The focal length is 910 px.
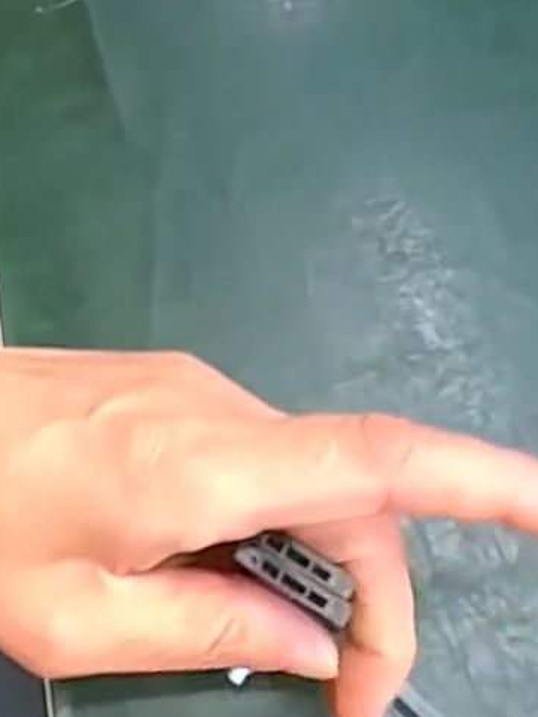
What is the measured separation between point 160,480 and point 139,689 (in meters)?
0.098

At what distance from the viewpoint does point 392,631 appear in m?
0.211

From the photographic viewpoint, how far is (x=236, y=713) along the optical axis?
251 mm

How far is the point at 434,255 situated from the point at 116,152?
108mm

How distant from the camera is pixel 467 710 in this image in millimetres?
253

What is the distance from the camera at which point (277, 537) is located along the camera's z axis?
196 mm

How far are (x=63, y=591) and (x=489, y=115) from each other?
209 millimetres

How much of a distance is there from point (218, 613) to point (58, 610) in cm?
3.4

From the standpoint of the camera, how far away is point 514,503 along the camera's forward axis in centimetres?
18.3

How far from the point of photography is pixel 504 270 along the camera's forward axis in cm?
28.9

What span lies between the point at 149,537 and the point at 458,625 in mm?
112

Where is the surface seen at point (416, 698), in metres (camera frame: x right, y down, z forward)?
(0.036, 0.083, 0.253)

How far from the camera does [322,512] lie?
181 mm

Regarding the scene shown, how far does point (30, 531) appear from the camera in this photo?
182 millimetres

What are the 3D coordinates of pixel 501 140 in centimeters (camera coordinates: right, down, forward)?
(7.9, -7.4, 30.5)

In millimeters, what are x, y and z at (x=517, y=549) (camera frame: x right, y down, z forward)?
(67, 49, 265)

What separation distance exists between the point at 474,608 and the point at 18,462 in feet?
0.444

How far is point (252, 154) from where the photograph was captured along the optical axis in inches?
11.63
